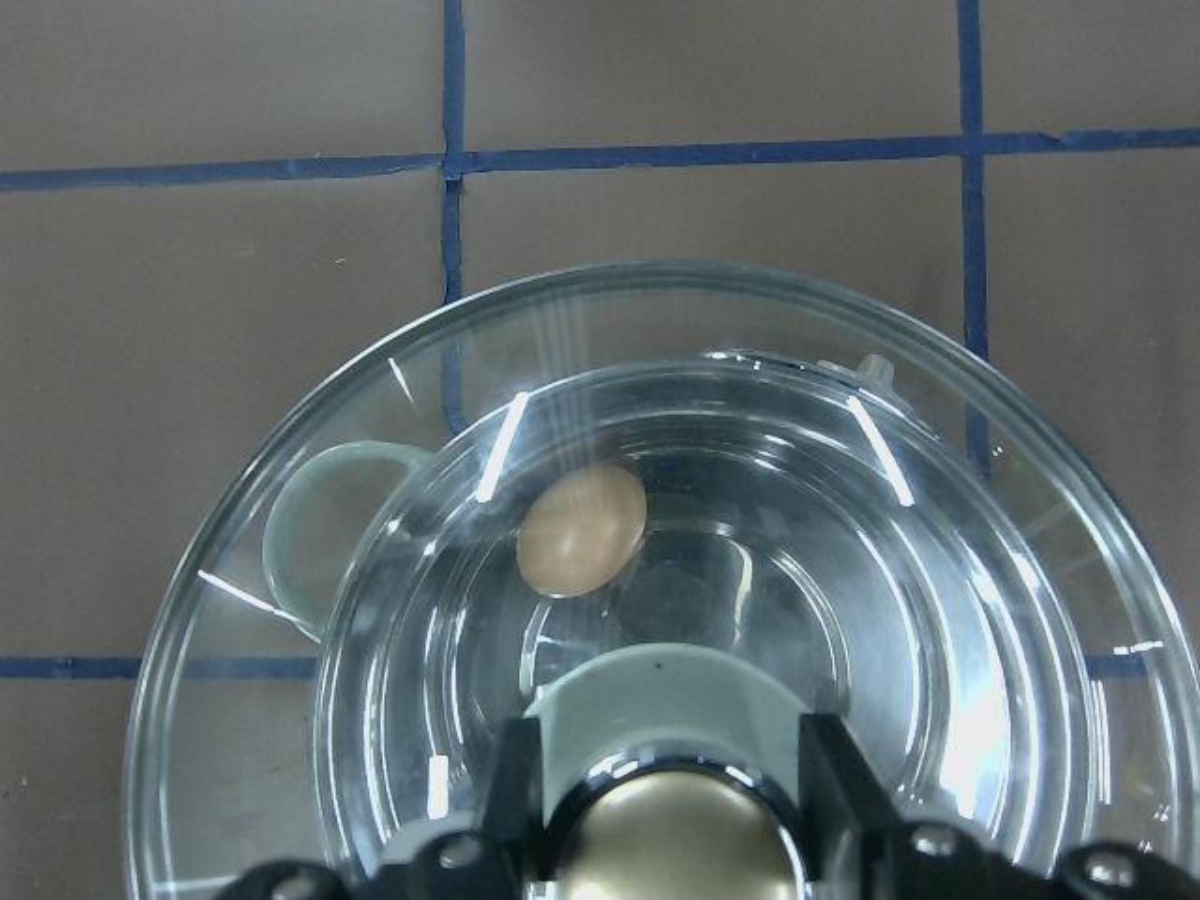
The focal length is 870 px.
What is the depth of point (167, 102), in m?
0.420
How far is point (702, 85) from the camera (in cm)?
40.4
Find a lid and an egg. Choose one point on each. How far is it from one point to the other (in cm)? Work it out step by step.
Lid: at (531, 544), depth ~ 28.5 cm
Egg: at (582, 529), depth ~ 28.7 cm
Difference in the image plane ~ 1.7 cm
Depth difference = 28.7 - 28.5 = 0.2 cm
Straight-line distance = sqrt(difference in the image plane**2 + depth difference**2) = sqrt(1.7**2 + 0.2**2) = 1.7 cm
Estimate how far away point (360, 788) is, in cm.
25.1
